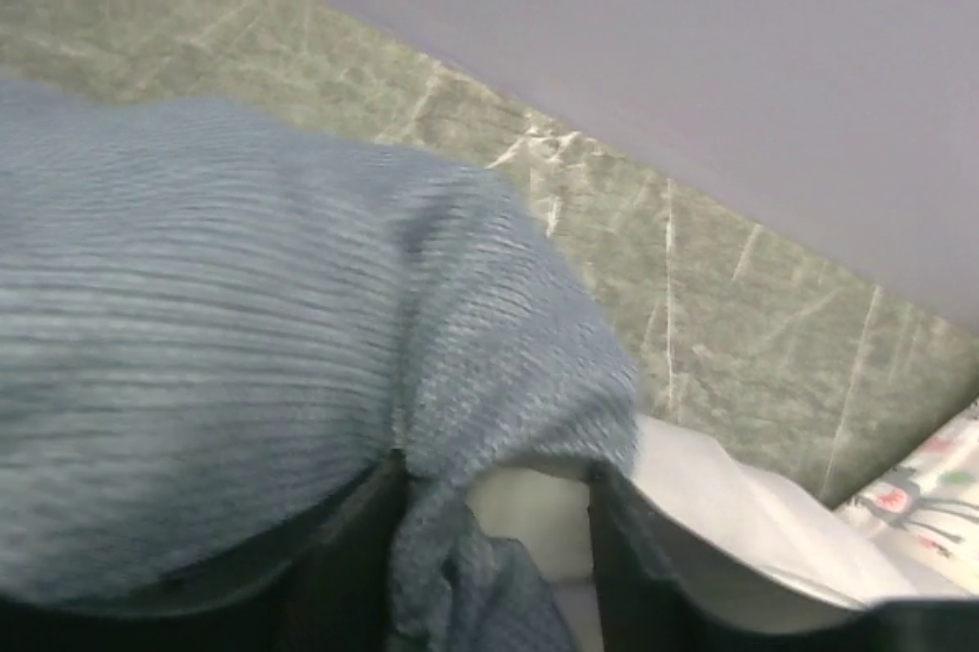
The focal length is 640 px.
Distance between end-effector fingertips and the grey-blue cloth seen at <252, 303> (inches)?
The grey-blue cloth seen at <252, 303> is 2.6 in away.
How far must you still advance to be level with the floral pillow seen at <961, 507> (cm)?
15.1 cm from the fingertips.
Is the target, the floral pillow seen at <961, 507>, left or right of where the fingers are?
right
